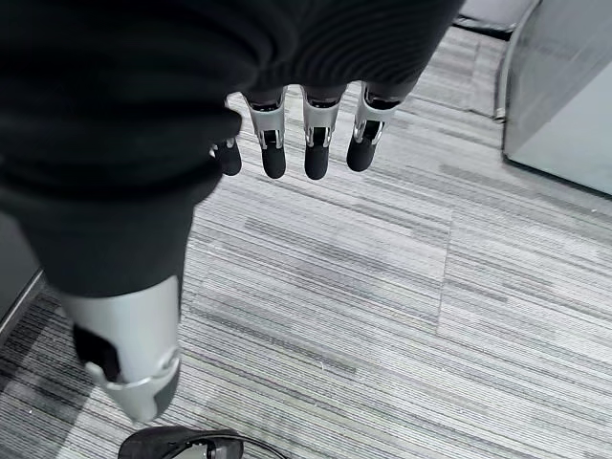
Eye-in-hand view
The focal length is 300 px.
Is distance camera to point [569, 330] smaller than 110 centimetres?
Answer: yes
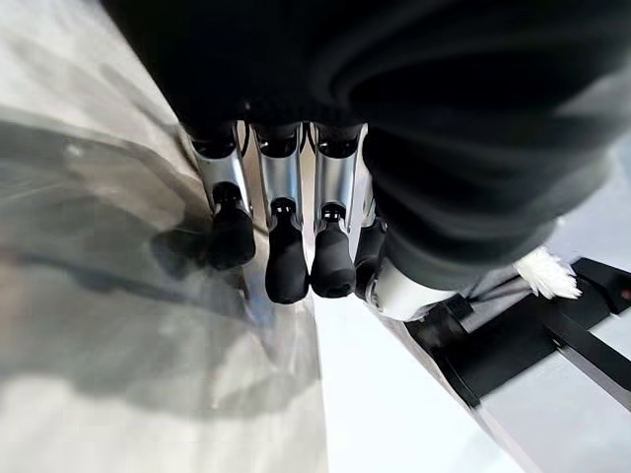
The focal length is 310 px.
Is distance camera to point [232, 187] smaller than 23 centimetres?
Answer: yes
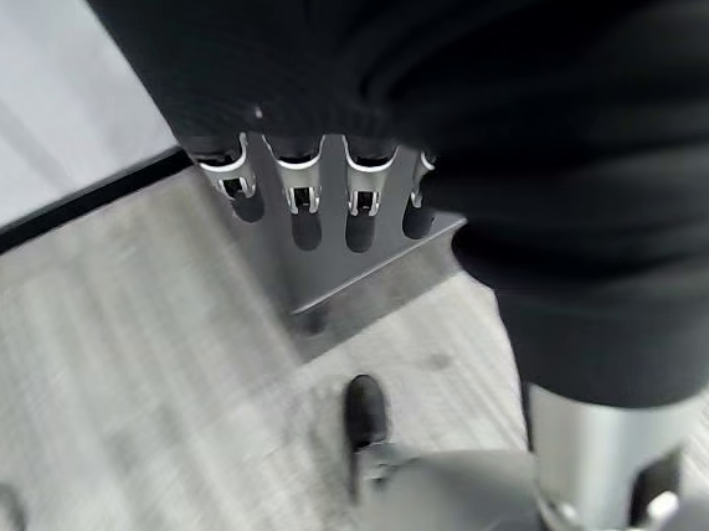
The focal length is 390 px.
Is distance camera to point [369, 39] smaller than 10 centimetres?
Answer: yes
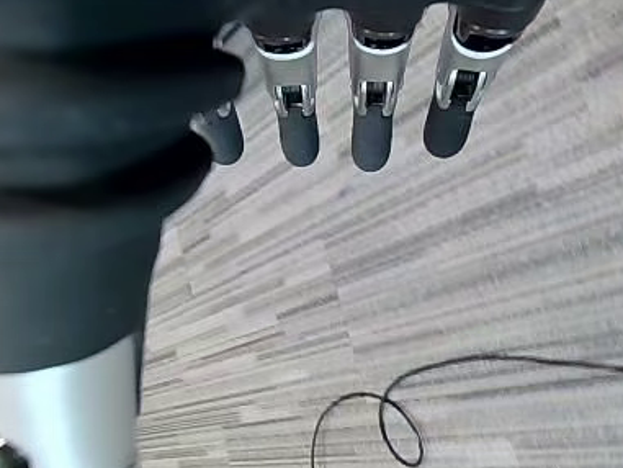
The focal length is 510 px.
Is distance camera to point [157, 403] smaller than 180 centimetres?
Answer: yes
